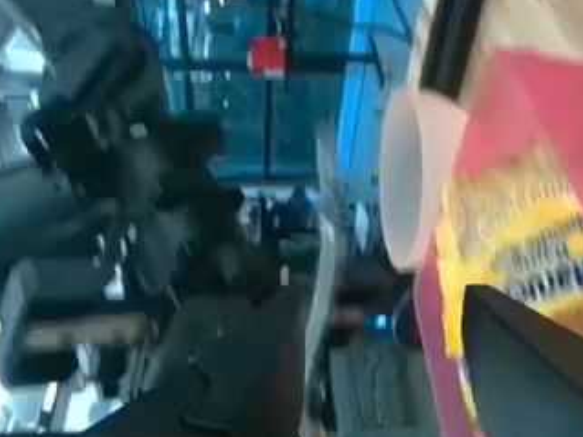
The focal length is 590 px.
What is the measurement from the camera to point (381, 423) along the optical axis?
353.8 cm

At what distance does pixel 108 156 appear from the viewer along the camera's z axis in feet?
1.088

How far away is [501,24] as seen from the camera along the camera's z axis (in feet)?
1.548

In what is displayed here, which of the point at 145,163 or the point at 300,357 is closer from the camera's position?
the point at 300,357

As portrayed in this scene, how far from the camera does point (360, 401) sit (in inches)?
140.96

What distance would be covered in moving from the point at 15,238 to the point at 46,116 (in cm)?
6.5

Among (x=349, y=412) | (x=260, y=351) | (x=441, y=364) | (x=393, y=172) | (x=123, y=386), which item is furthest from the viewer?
(x=349, y=412)

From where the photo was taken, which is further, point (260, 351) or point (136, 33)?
point (136, 33)

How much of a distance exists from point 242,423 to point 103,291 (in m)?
0.176

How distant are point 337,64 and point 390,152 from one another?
4.365 meters

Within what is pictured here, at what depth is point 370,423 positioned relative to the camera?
353.2 cm

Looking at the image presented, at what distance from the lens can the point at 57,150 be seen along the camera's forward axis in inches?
12.48

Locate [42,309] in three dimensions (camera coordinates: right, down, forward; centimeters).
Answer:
(-8.8, 3.2, 21.7)

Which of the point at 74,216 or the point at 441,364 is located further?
the point at 441,364

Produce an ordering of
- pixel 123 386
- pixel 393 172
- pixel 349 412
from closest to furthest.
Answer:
pixel 123 386 → pixel 393 172 → pixel 349 412

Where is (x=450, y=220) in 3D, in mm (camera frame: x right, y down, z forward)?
(101, 1, 370)

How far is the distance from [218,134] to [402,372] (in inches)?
139.63

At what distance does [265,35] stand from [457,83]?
4.286 m

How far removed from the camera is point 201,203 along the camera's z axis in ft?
0.959

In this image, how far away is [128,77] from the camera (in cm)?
33.1

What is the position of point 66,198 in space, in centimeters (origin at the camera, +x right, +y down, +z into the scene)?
(-11.3, -1.0, 30.8)

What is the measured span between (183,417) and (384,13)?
4.563 metres

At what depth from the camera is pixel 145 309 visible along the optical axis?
0.810ft
